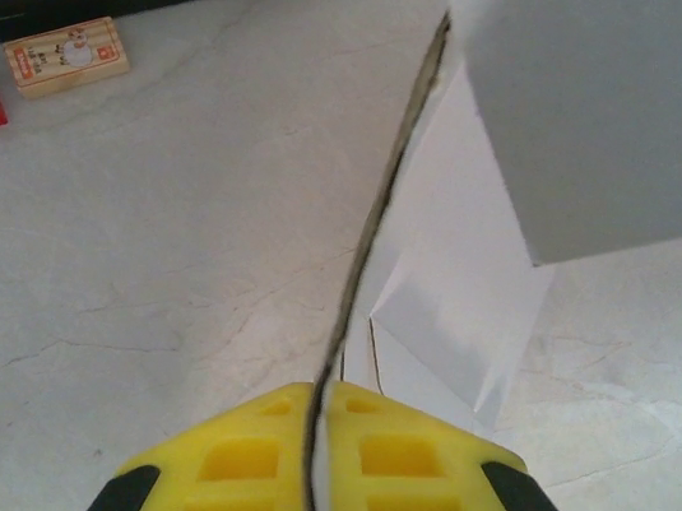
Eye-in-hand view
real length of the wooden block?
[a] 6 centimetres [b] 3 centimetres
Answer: a
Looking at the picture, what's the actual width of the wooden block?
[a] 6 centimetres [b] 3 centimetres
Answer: b
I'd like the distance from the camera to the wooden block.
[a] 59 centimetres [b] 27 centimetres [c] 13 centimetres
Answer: b
